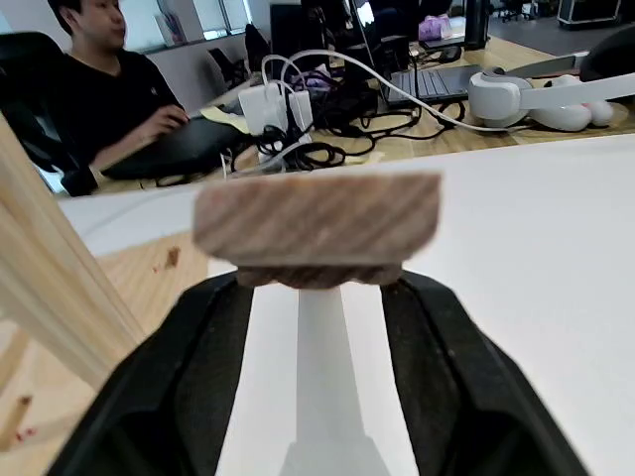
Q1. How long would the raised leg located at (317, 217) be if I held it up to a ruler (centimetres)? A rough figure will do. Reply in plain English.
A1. Maybe 5 centimetres.

